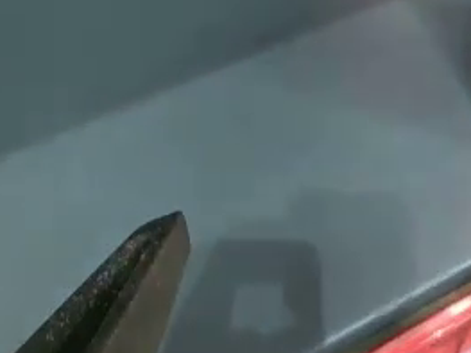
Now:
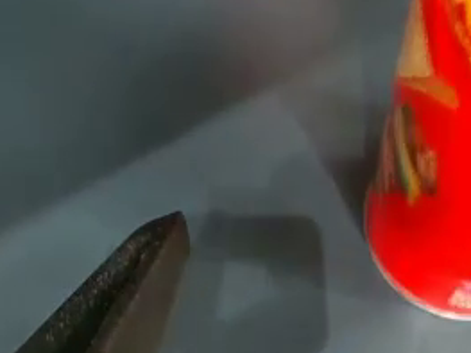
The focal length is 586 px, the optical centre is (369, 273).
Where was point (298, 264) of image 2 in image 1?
[416, 125]
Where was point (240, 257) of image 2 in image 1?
[371, 115]
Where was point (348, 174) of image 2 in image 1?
[458, 63]
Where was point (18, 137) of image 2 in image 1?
[200, 11]
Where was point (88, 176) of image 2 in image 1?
[254, 45]
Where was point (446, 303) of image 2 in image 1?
out of view
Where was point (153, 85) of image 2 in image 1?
out of view
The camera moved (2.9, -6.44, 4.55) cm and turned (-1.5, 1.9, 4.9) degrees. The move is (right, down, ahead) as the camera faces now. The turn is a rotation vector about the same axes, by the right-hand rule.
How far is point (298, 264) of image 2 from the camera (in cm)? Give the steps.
In image 1: (416, 125)
Lens distortion: small
Corrected for the turn = (416, 125) rotated by (1.5, -1.9, -4.9) degrees = (383, 106)
Shift in y = 106 − 264 = -158 px
Pixels from centre = 106 − 273 = -167 px
Depth = (focal length × move down − pixels from centre × move ahead) ÷ shift = (586 × (-6.44) − (-167) × 4.55) ÷ (-158) = (-3773.84 − (-759.85)) ÷ (-158) = -3013.99 ÷ (-158) = 19.1 cm
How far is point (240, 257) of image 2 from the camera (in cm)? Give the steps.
In image 1: (371, 115)
Lens distortion: small
Corrected for the turn = (371, 115) rotated by (1.5, -1.9, -4.9) degrees = (337, 100)
Shift in y = 100 − 257 = -157 px
Pixels from centre = 100 − 273 = -173 px
Depth = (focal length × move down − pixels from centre × move ahead) ÷ shift = (586 × (-6.44) − (-173) × 4.55) ÷ (-157) = (-3773.84 − (-787.15)) ÷ (-157) = -2986.69 ÷ (-157) = 19.0 cm
